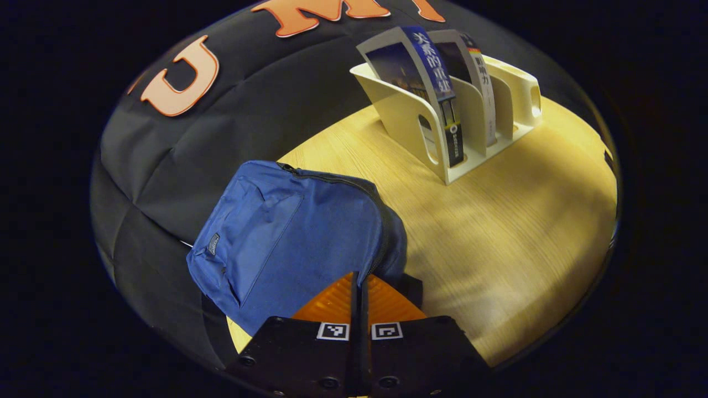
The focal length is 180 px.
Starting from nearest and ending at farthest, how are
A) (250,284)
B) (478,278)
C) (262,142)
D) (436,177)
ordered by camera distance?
(478,278)
(250,284)
(436,177)
(262,142)

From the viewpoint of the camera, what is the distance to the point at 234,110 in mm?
365

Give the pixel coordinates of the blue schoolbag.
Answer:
(287, 232)

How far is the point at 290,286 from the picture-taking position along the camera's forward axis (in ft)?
0.567

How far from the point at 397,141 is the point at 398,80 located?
16.0 cm

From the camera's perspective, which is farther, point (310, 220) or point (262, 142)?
point (262, 142)

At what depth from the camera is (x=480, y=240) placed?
0.541ft

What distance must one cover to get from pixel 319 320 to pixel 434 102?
0.238 m

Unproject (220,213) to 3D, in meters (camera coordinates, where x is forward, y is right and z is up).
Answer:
(0.296, -0.276, -0.026)

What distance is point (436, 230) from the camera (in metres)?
0.202

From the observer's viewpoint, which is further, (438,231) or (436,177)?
(436,177)

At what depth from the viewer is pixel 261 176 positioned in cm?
31.0

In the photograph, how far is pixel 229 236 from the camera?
0.247m

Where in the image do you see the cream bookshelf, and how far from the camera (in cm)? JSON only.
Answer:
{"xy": [411, 119], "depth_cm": 19.3}

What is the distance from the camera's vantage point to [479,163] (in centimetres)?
20.8

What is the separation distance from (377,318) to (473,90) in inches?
10.23

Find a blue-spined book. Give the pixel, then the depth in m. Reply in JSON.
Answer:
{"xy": [437, 83], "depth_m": 0.129}

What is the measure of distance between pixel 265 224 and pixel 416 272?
221 millimetres

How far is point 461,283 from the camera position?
0.493ft

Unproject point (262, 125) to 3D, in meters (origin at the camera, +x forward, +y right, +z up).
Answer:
(0.450, -0.279, 0.269)

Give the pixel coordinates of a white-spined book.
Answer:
[481,83]
